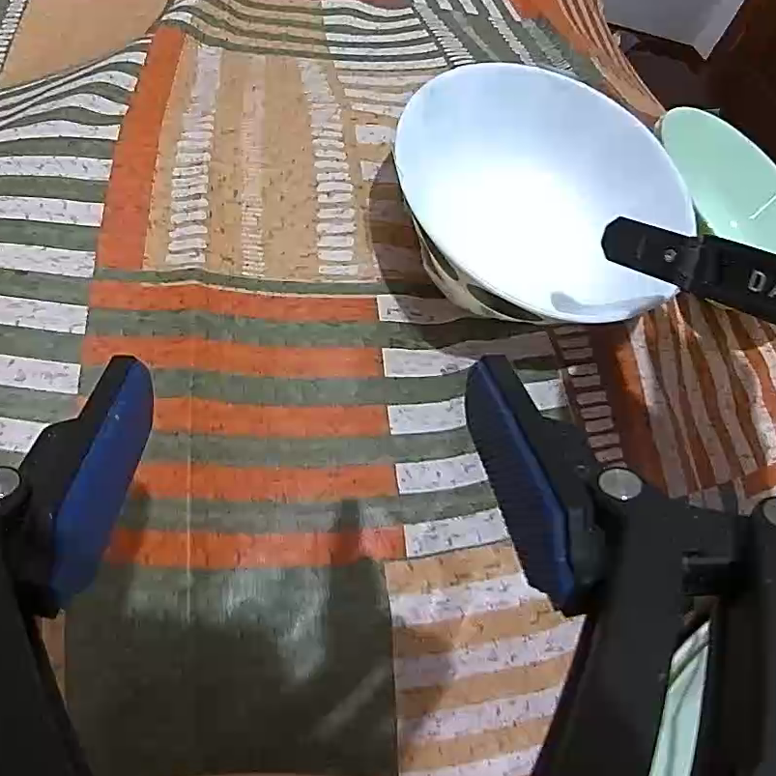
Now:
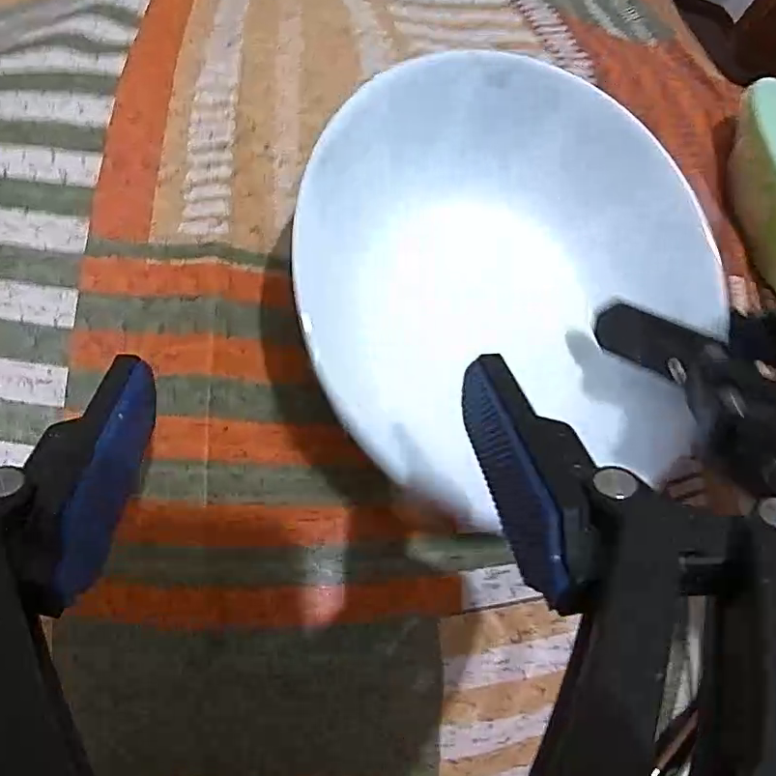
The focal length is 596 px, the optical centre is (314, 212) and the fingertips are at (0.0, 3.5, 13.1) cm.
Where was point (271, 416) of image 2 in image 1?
[243, 399]
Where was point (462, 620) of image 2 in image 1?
[406, 566]
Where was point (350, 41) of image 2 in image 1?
[304, 107]
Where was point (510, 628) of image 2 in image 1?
[449, 572]
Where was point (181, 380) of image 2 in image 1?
[171, 371]
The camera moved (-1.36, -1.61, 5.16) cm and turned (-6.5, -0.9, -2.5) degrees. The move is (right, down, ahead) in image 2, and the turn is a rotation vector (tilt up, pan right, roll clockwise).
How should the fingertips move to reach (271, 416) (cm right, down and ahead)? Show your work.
Same point in image 1: (243, 399)
Lens distortion: small
With the camera's turn undone = (243, 399) rotated by (6.5, 0.9, 2.5) degrees = (248, 324)
Shift in y = 324 − 416 = -92 px
Pixels from centre = 324 − 212 = 112 px
Depth = (focal length × move down − pixels from centre × move ahead) ÷ shift = (596 × (-1.61) − 112 × 5.16) ÷ (-92) = (-959.56 − 577.92) ÷ (-92) = -1537.48 ÷ (-92) = 16.7 cm
Right of the camera ≈ -1.2 cm
Down from the camera ≈ 6.0 cm
From the fingertips = (right, down, depth) − fingertips = (-1.2, 6.0, 16.7) − (0.0, 3.5, 13.1) = (-1.2, 2.5, 3.6) cm
Between the fingers? no
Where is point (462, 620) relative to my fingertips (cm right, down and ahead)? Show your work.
Same point in image 1: (406, 566)
Lens distortion: too large to triangulate
Depth by eye ≈ 14.1 cm
Right of the camera ≈ 4.4 cm
Down from the camera ≈ 12.0 cm
From the fingertips = (right, down, depth) − fingertips = (4.4, 12.0, 14.1) − (0.0, 3.5, 13.1) = (4.4, 8.5, 1.0) cm
Between the fingers? no
